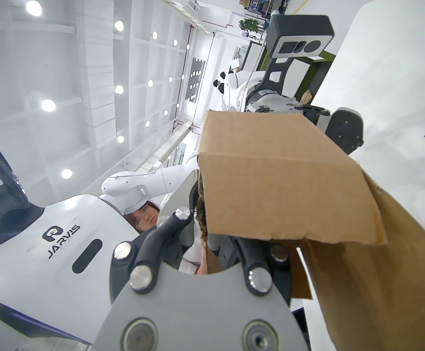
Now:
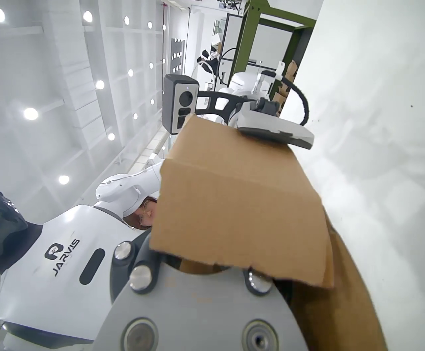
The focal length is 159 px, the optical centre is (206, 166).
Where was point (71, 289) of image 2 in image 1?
[63, 275]
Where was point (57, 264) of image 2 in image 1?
[53, 247]
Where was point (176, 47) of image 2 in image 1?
[196, 66]
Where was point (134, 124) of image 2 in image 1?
[144, 131]
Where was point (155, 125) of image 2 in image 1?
[164, 135]
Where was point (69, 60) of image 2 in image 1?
[95, 63]
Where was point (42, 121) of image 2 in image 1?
[57, 114]
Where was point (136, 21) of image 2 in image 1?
[163, 37]
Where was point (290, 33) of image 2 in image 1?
[308, 65]
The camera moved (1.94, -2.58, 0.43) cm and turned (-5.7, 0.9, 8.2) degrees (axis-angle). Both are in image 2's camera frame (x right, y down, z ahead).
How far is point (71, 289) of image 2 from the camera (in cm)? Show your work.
Same point in image 1: (63, 275)
Lens distortion: too large to triangulate
Depth: about 26.7 cm
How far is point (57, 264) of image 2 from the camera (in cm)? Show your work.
Same point in image 1: (53, 247)
Lens distortion: too large to triangulate
Depth: about 27.2 cm
